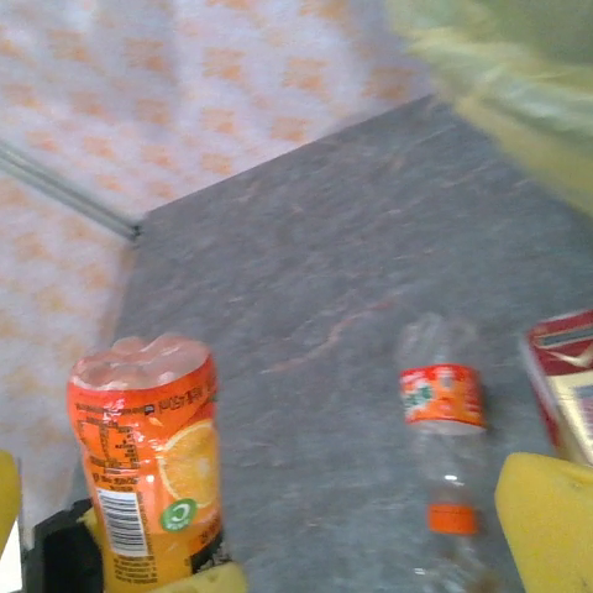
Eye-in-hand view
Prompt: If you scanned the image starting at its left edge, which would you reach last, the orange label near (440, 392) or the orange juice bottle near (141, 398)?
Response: the orange label

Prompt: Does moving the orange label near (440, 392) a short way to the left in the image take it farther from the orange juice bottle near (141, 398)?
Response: no

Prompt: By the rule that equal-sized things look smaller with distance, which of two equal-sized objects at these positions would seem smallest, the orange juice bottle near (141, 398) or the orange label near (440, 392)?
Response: the orange label

